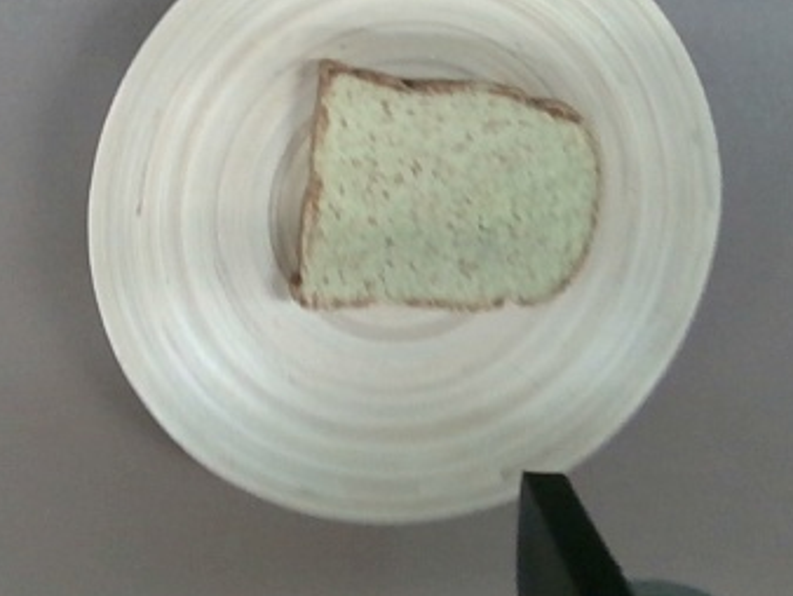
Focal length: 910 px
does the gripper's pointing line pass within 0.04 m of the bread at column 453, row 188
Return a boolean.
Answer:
false
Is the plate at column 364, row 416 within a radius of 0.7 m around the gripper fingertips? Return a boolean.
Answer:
true
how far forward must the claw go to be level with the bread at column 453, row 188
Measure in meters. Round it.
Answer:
approx. 0.28 m
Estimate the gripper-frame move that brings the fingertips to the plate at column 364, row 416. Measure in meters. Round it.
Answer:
right: 0.04 m, down: 0.08 m, forward: 0.29 m
